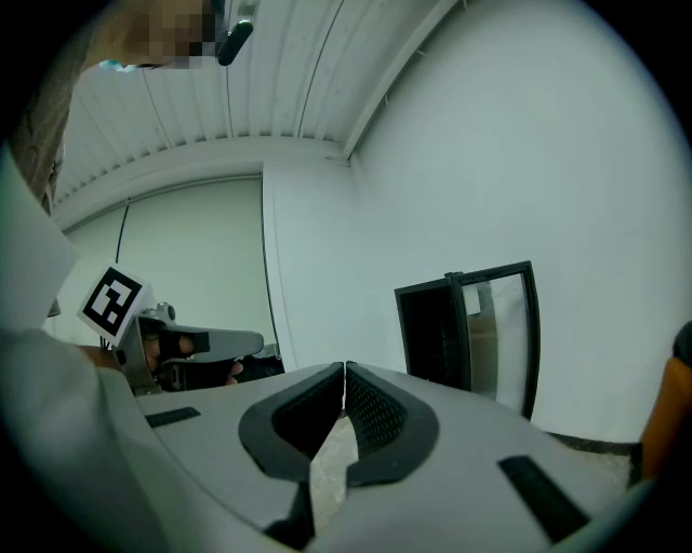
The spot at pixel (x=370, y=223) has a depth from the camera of 1.62 meters.
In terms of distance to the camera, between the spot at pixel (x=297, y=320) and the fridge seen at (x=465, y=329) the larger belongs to the spot at pixel (x=297, y=320).
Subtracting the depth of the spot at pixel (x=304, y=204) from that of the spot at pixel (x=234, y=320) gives -0.20 meters.
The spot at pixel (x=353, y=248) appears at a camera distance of 1.54 meters.
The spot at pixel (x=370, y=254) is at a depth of 1.60 meters.
